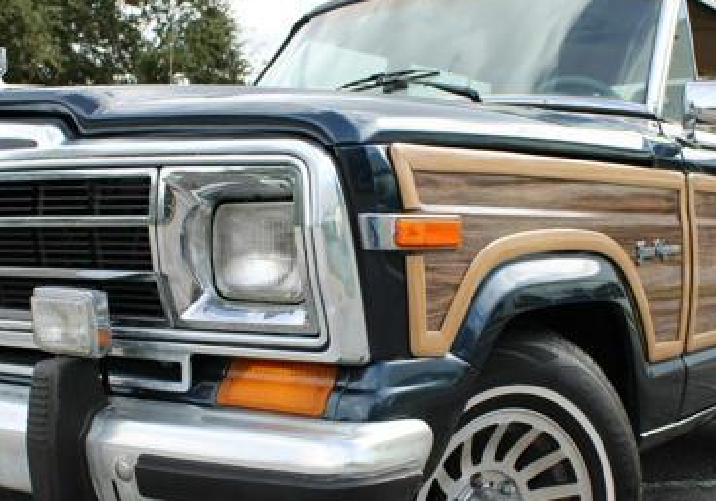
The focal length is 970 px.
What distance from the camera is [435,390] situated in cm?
194

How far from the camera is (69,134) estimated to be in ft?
7.13

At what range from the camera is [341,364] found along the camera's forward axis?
6.24 ft

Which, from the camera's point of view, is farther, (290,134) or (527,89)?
(527,89)

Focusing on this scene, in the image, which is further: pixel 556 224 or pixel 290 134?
pixel 556 224

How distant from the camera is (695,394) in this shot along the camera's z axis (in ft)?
10.0

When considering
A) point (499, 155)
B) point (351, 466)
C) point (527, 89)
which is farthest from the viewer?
point (527, 89)

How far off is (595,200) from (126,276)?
1.20 metres

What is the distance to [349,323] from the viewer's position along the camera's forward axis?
6.13ft

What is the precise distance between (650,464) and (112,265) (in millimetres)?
3404

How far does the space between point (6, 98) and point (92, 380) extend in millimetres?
742

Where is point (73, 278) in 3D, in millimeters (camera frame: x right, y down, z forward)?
(-641, 64, 2166)

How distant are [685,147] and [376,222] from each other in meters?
1.48

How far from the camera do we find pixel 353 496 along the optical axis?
69.2 inches

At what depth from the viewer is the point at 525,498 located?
2362 mm

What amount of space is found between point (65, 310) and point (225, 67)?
20.7 metres

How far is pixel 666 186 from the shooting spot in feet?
9.27

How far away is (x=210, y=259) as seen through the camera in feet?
6.68

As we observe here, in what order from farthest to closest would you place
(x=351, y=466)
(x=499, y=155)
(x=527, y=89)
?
(x=527, y=89)
(x=499, y=155)
(x=351, y=466)

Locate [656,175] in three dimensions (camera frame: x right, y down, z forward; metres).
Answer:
(0.85, -0.21, 2.78)

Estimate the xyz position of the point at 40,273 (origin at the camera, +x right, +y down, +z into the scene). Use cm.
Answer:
(-73, 5, 220)

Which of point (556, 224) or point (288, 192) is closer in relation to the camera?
point (288, 192)

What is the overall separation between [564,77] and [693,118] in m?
0.41
